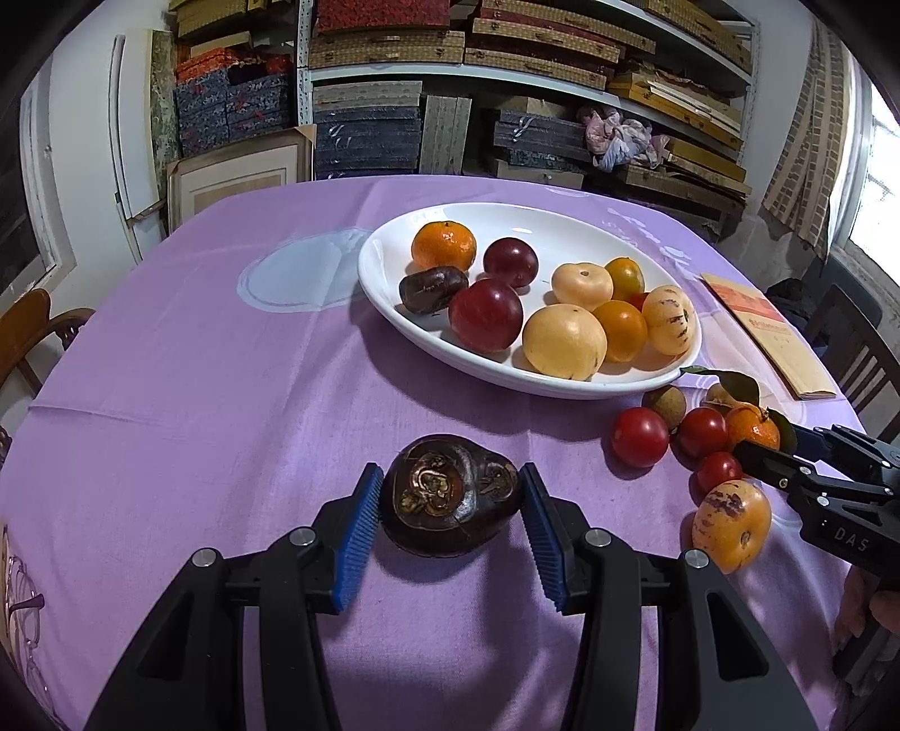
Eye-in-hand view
### The dark brown fruit located at (448, 493) is how far from the camera? I need it in inches. Roughly is fine.
Around 4 inches

